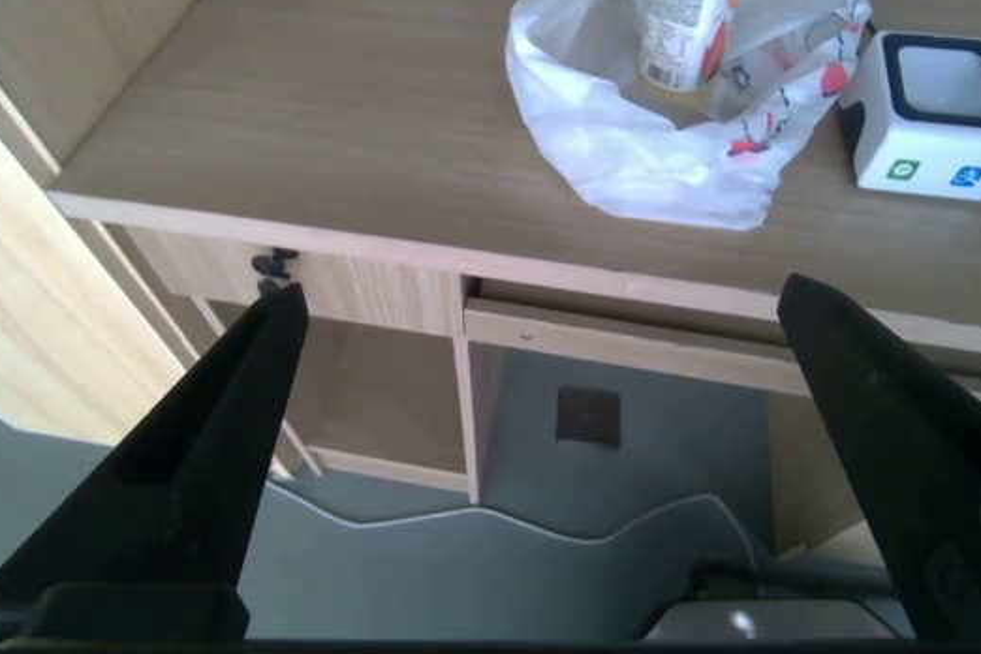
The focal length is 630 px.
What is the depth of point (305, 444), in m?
0.975
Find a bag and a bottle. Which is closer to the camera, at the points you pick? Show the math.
Bag: pixel (656, 171), depth ≈ 41.2 cm
Bottle: pixel (690, 62), depth ≈ 49.7 cm
Comparison: 41.2 < 49.7
Closer: bag
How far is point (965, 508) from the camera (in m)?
0.081
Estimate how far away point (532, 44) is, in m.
0.442
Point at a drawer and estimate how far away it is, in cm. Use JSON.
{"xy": [373, 294], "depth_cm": 53.9}
